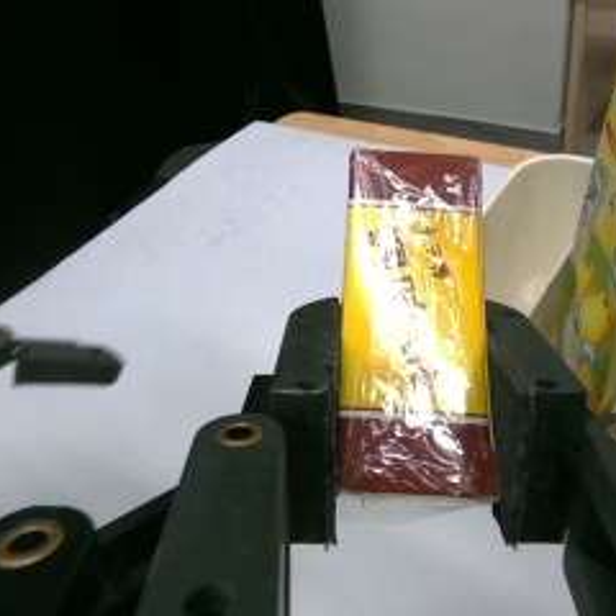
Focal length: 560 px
Prompt: How wide is the box where the fingers would close on it?
A: 2.4 cm B: 5.2 cm
Response: A

Prompt: In this picture, how far from the camera is the box?
A: 19.2 cm B: 10.2 cm
Response: B

Prompt: What depth would a depth sensor at the camera report for the cream bin?
A: 33.2 cm B: 12.4 cm C: 7.5 cm D: 20.3 cm
Response: A

Prompt: From the box at (414, 257), how far is the cream bin at (537, 237)?
A: 53.4 cm B: 12.0 cm C: 25.3 cm D: 5.7 cm
Response: C

